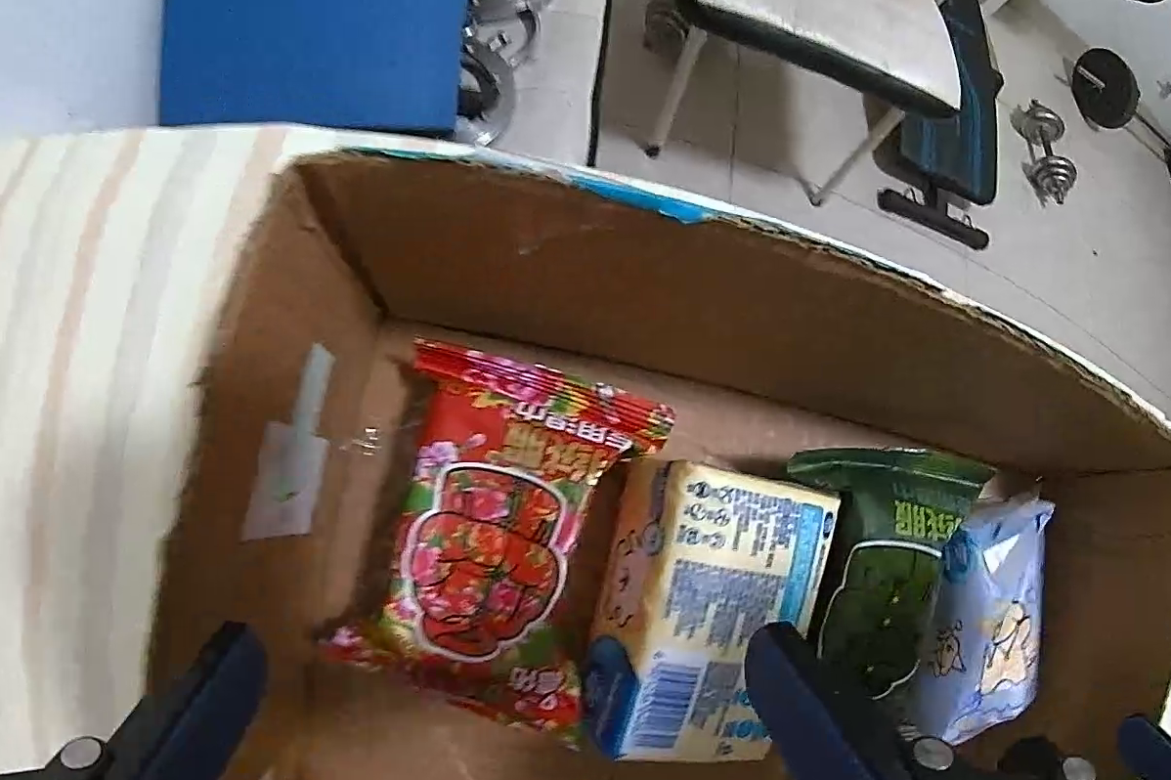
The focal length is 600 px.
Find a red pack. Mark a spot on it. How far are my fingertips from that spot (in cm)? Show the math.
Where the fingertips would meet: at (500, 608), depth ≈ 13.1 cm
Red pack: at (517, 447), depth ≈ 17.7 cm
Forward = object depth - fingertip depth = 17.7 - 13.1 = 4.6 cm
Right of the fingertips ≈ 0.5 cm
Down from the fingertips ≈ -3.6 cm
Distance = √(forward² + right² + down²) = √(4.6² + 0.5² + (-3.6)²) = 5.9 cm
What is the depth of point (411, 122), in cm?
48.0
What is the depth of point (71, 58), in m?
0.316
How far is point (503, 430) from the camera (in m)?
0.178
